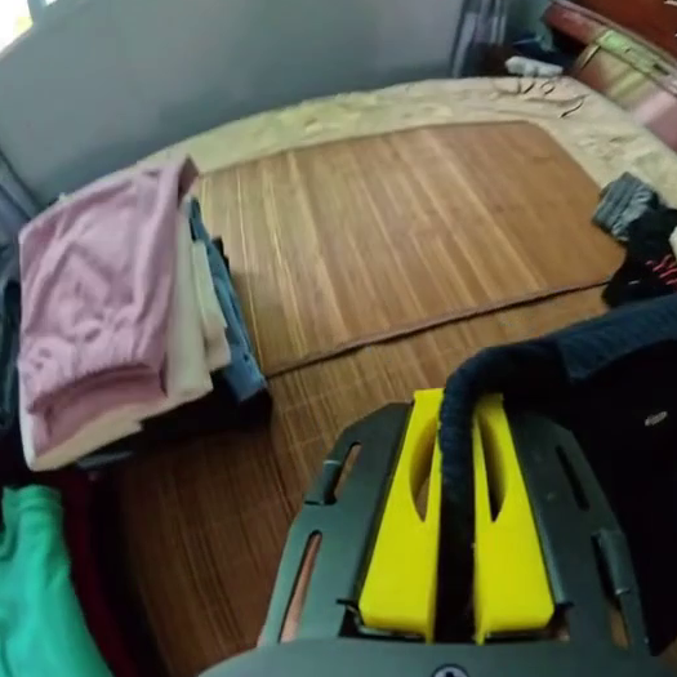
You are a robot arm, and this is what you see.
Question: From the camera, how far is the point at x=373, y=92?
Options: 46 in | 76 in
Answer: 46 in

Question: What distance separates the point at x=548, y=191 from the camera?
Options: 17 in | 33 in | 9 in
Answer: 33 in

Question: please estimate depth for the point at x=421, y=215
Options: 31 in | 8 in | 16 in
Answer: 31 in

Question: Work out how far the point at x=249, y=526 is from the camera's viewpoint.
Options: 31 in | 20 in
Answer: 20 in

Question: At what distance from the camera does the point at x=304, y=151 appear?
Options: 56 in | 39 in
Answer: 39 in

